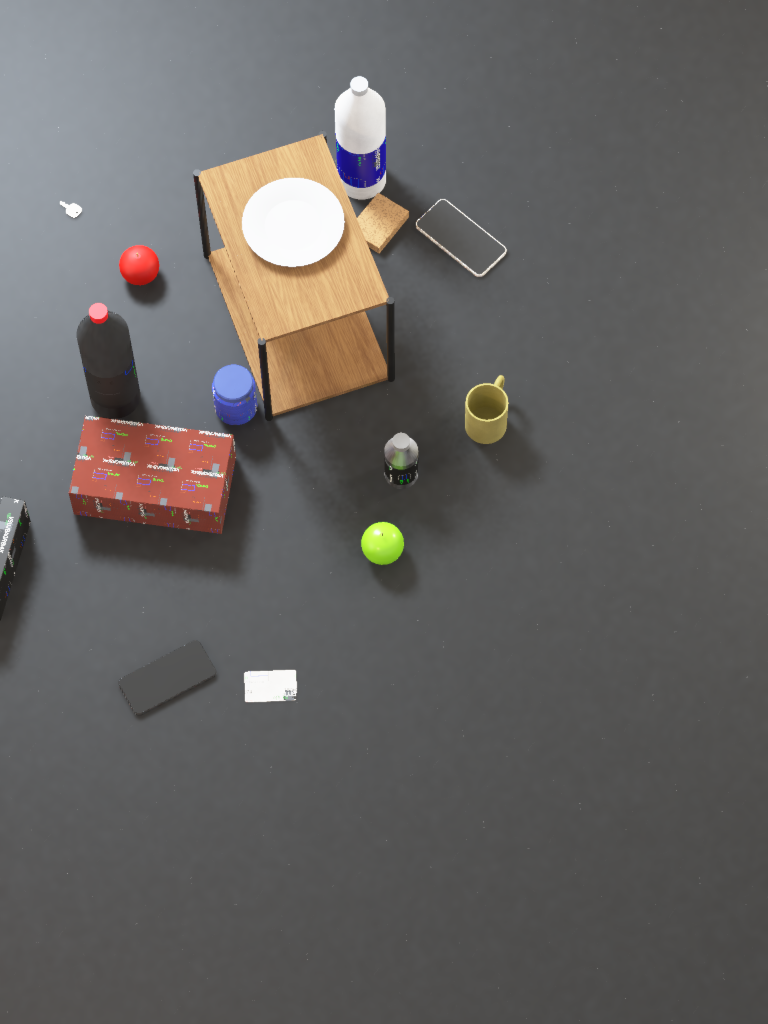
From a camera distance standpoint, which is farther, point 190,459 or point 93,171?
point 93,171

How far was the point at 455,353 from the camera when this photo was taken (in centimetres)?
508.4

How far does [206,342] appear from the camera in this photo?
16.723 ft

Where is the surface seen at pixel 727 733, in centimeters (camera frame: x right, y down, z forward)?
(56.9, 36.7, 478.6)

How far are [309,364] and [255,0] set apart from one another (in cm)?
77.8

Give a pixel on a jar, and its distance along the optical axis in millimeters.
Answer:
(234,395), 4942 millimeters

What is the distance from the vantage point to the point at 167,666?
483.4 cm

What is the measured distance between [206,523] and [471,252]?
71.0cm

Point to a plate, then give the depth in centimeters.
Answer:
[293, 222], 486.5 centimeters

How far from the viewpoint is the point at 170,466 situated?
4.900m

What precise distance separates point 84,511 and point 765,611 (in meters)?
1.169

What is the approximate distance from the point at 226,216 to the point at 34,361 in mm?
469

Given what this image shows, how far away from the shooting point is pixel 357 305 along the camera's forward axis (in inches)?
189.10

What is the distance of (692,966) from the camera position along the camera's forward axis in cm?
462.2

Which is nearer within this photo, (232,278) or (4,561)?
(4,561)

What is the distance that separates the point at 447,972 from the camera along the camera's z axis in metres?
4.621

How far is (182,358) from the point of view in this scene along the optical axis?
508.4 cm

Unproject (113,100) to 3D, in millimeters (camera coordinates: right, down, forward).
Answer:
(-496, -755, 5307)
